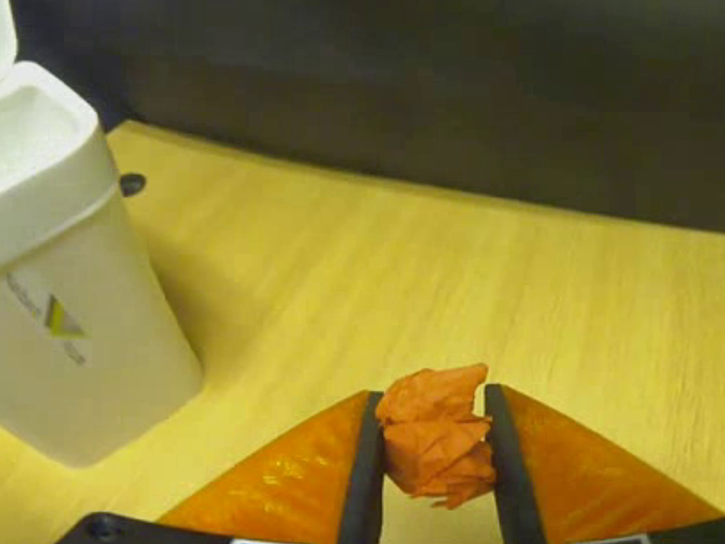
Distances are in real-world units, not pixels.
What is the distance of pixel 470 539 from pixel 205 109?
62.9 cm

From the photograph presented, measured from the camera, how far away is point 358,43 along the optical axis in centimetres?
52.1

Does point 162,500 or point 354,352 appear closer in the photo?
point 162,500

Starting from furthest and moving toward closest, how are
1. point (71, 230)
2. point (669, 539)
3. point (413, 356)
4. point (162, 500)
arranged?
point (413, 356) > point (162, 500) > point (71, 230) > point (669, 539)

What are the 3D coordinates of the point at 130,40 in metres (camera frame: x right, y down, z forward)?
(-0.310, -0.316, 0.633)

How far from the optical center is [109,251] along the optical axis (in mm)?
336

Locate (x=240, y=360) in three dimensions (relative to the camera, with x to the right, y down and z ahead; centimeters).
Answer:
(-11.3, 9.6, 51.8)

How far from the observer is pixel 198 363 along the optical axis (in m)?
0.50

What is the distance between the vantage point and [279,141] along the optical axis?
2.288 ft

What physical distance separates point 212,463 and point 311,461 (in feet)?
1.23

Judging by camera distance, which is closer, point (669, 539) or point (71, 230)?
point (669, 539)

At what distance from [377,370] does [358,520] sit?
0.41m

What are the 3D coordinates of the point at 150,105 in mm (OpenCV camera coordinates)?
(-312, -252, 747)

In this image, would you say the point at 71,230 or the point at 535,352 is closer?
the point at 71,230

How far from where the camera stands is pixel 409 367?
504 mm

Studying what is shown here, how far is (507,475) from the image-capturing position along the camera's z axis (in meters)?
0.11

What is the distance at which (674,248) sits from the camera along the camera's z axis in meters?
0.57

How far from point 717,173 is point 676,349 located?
211 millimetres

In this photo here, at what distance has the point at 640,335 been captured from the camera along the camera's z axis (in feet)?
1.64

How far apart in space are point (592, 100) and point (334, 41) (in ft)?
0.88

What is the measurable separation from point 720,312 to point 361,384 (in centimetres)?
36.5

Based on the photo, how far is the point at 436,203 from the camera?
0.66 meters

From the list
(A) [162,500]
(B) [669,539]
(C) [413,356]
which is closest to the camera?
(B) [669,539]
